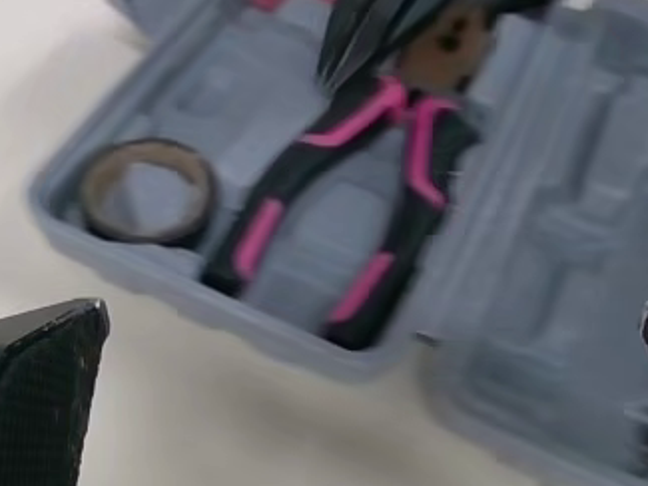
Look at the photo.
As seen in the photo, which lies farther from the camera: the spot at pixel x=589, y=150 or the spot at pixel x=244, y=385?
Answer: The spot at pixel x=589, y=150
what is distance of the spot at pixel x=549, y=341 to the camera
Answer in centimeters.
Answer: 22.7 cm
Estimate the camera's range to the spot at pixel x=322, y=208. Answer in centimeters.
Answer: 24.8 cm
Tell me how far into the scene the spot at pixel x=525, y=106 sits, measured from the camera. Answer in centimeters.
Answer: 26.8 cm
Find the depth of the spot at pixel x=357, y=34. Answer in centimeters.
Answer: 24.8 cm
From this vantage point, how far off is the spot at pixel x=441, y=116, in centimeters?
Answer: 26.5 cm
